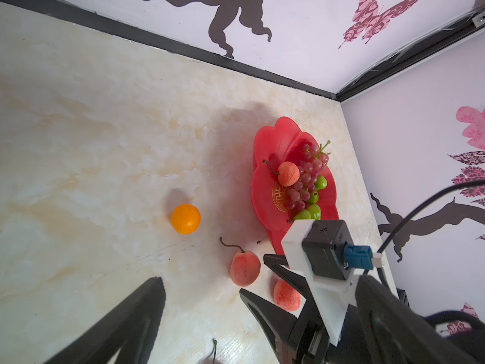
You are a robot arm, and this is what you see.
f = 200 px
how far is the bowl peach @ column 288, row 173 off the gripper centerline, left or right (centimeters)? 5.9 centimeters right.
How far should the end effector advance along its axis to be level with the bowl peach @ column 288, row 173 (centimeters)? About 27.4 centimeters.
